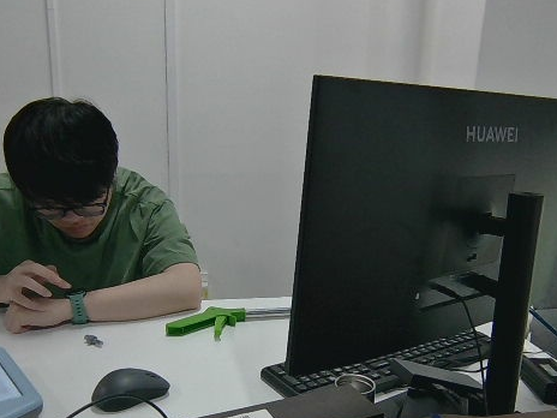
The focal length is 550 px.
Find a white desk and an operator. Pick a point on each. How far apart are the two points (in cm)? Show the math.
White desk: at (197, 374), depth ≈ 89.1 cm
Operator: at (64, 230), depth ≈ 111.5 cm
Difference in the image plane ≈ 39.9 cm
Depth difference = 111.5 − 89.1 = 22.4 cm
Distance = √(difference in the image plane² + depth difference²) = √(39.9² + 22.4²) = 45.8 cm
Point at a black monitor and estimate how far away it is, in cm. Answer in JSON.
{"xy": [424, 230], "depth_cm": 64.6}
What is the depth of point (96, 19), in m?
2.066
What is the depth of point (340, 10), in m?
2.277
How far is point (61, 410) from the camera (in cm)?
77.4
